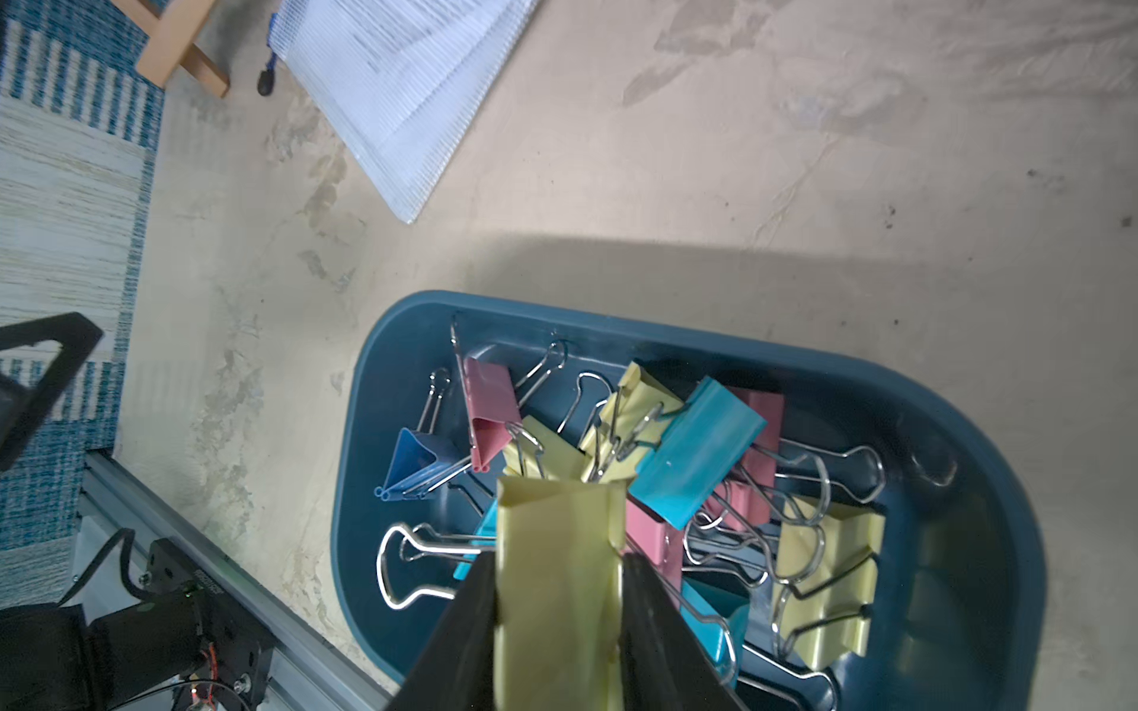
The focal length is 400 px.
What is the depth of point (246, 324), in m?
0.367
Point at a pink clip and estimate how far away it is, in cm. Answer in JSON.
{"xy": [492, 403], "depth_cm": 20.1}
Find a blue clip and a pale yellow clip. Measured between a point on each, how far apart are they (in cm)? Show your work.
Blue clip: at (713, 431), depth ~ 14.8 cm
Pale yellow clip: at (582, 655), depth ~ 7.4 cm
Offset across the image ~ 5.8 cm
Depth offset = 14.8 - 7.4 = 7.4 cm
Distance = sqrt(offset across the image**2 + depth offset**2) = sqrt(5.8**2 + 7.4**2) = 9.4 cm
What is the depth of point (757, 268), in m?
0.184
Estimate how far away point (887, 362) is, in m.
0.162
